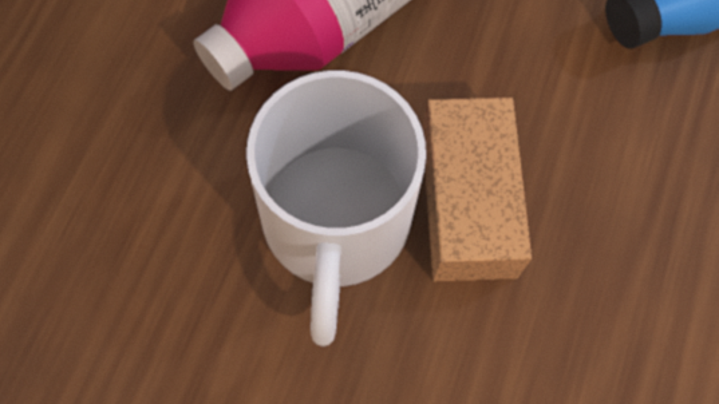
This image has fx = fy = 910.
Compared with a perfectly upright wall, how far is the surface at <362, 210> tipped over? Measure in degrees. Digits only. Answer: 90
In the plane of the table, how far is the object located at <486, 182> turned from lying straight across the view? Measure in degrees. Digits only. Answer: 88
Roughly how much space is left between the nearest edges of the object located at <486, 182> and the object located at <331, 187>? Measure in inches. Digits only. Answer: 0.3
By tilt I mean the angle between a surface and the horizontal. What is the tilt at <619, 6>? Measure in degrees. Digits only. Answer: 89
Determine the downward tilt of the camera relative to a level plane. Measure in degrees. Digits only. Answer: 70
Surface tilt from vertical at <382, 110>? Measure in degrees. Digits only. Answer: 0
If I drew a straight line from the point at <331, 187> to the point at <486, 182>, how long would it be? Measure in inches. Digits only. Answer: 3.1
